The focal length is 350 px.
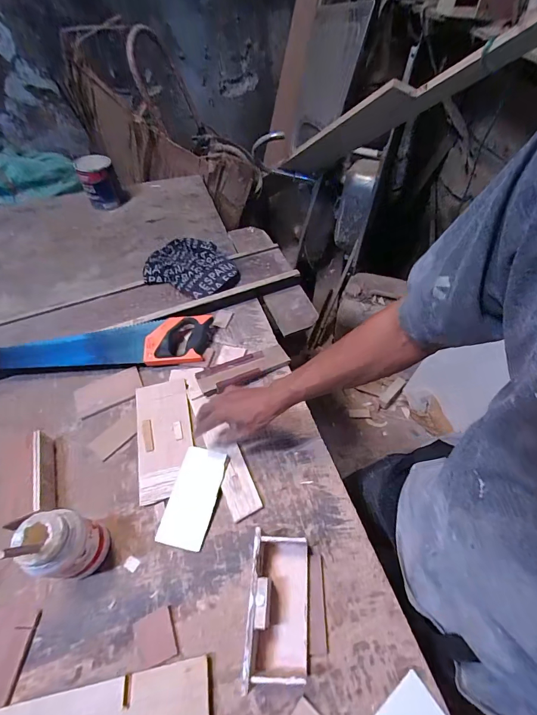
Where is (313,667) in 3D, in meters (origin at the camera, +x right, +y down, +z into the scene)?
(0.065, 0.421, 0.490)

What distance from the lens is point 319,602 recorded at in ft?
1.734

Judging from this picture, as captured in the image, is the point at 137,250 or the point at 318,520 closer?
the point at 318,520

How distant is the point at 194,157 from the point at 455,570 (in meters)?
1.467

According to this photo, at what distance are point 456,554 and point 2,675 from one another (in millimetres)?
615

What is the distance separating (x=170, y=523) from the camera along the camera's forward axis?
60.9 centimetres

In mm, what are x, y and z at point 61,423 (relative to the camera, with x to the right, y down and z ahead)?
(-404, 126, 730)

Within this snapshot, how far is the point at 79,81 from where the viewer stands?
1.206 meters

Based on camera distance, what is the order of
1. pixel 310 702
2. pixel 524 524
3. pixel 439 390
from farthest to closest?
pixel 439 390 > pixel 310 702 > pixel 524 524

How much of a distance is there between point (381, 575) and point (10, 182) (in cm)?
169.0

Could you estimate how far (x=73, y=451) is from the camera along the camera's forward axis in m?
0.691

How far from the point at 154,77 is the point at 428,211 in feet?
4.528

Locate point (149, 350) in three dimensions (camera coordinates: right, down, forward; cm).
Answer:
(-25.3, -1.9, 77.6)

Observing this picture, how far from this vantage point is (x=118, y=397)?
30.11 inches

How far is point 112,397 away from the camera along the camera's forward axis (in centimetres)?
76.6

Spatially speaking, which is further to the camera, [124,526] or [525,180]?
[124,526]

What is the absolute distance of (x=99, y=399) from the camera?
2.501 ft

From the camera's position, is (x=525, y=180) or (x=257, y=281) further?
(x=257, y=281)

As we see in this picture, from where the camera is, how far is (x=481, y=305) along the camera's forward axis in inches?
11.87

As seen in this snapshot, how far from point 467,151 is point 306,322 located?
967mm

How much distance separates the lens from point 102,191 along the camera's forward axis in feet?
3.821

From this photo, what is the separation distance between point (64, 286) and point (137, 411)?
0.482 meters

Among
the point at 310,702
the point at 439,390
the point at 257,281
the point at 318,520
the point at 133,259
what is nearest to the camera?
the point at 310,702
